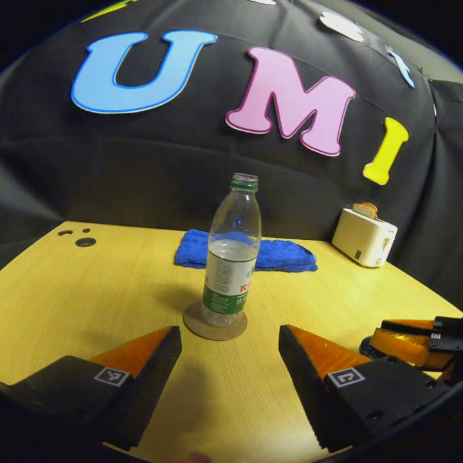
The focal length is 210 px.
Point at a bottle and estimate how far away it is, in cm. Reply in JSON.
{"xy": [235, 224], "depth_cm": 18.8}
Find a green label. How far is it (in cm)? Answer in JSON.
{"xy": [224, 304], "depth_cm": 21.6}
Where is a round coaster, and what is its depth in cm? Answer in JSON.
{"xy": [218, 333], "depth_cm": 23.5}
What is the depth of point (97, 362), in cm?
7.3
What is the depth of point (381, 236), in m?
0.525
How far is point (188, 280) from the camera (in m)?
0.357
